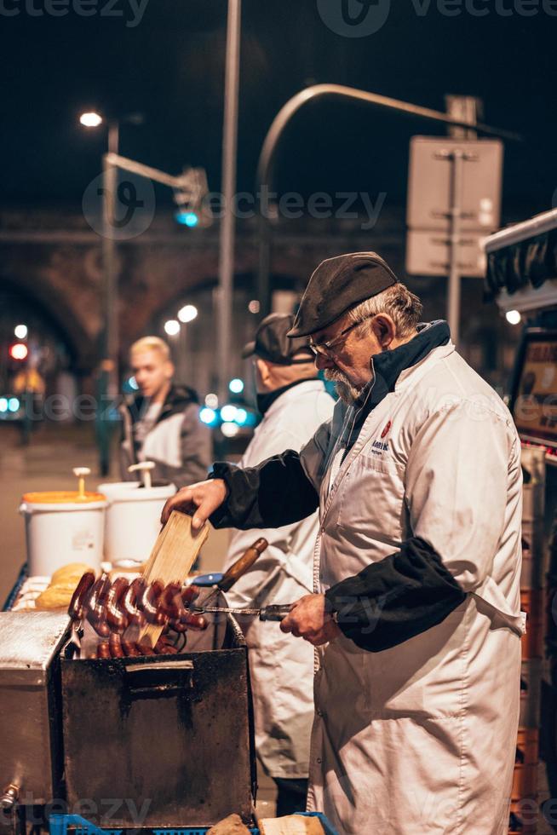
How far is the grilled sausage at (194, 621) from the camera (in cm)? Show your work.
Opposite edges: (182, 618), (209, 624)
True size ≈ 8.5 cm
Size in pixels = √((209 - 182)² + (624 - 618)²) = 28 px
Focal length ≈ 930 px
Depth = focal length × true size / size in pixels = 930 × 8.5 / 28 = 282.3 cm
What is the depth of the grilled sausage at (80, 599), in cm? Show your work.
Opposite edges: (89, 570), (72, 622)
True size ≈ 17.1 cm
Size in pixels = √((89 - 72)² + (622 - 570)²) = 55 px
Depth = focal length × true size / size in pixels = 930 × 17.1 / 55 = 289.1 cm
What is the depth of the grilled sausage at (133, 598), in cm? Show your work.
Opposite edges: (132, 579), (134, 625)
True size ≈ 14.2 cm
Size in pixels = √((134 - 132)² + (625 - 579)²) = 46 px
Depth = focal length × true size / size in pixels = 930 × 14.2 / 46 = 287.1 cm
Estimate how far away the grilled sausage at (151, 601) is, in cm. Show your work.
Opposite edges: (150, 583), (152, 625)
True size ≈ 12.8 cm
Size in pixels = √((152 - 150)² + (625 - 583)²) = 42 px
Depth = focal length × true size / size in pixels = 930 × 12.8 / 42 = 283.4 cm
